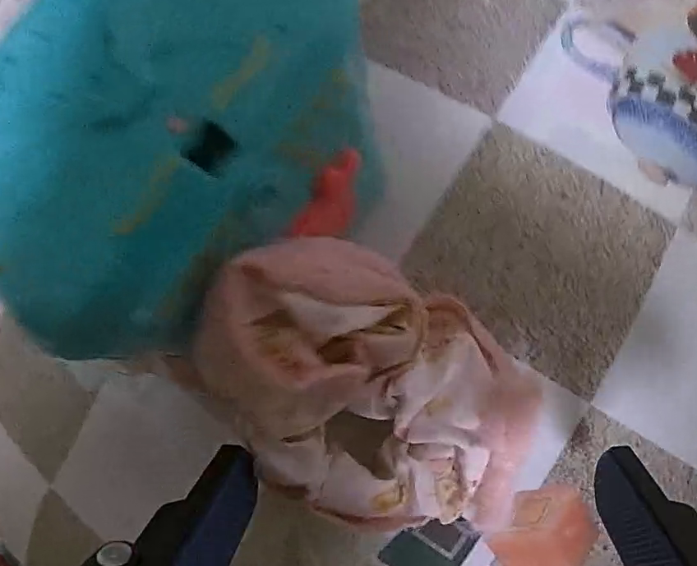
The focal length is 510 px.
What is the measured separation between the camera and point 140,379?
5.98 inches

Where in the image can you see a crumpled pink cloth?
[375, 386]

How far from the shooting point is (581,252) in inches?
5.23

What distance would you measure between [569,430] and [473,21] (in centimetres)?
13.8

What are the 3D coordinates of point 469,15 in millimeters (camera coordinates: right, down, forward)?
(39, -96, 157)

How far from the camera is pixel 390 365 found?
4.03 inches

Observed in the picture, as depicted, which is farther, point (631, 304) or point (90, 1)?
point (631, 304)

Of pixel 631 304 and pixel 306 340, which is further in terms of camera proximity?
pixel 631 304

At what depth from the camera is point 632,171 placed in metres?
0.134

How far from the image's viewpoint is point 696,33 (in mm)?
139

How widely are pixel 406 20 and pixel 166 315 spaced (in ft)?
0.457

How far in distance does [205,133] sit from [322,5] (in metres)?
0.026

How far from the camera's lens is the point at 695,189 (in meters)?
0.129

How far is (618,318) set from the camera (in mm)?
127

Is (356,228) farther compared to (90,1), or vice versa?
(356,228)

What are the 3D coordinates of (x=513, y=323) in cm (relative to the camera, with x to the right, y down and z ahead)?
(4.5, 1.1, 13.3)

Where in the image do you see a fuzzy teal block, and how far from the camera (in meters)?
(152, 132), 0.066 meters

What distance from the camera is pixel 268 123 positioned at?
0.069m

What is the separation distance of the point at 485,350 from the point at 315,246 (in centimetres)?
5.2
